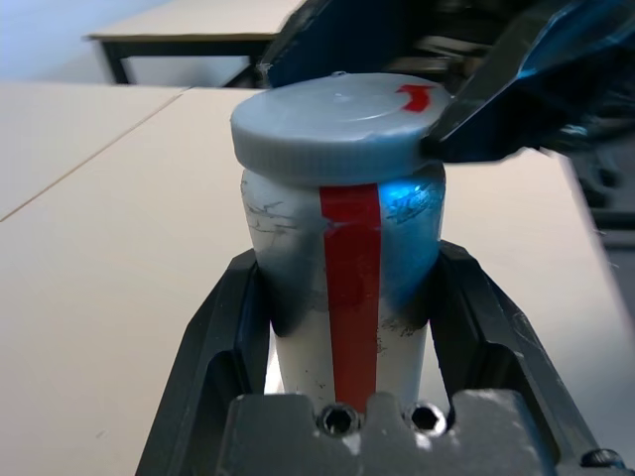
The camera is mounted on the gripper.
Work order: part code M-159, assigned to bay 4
Depth-wise, the point at column 209, row 320 or the point at column 317, row 387: which comes first?
The point at column 209, row 320
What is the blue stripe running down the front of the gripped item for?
The stripe is red, not blue; its purpose isn't shown.
Give me the depth of the point at column 386, row 284.
9 centimetres
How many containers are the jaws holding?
One
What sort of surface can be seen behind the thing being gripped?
It is a plain, pale cream tabletop.
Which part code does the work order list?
The work order lists part code M-159.
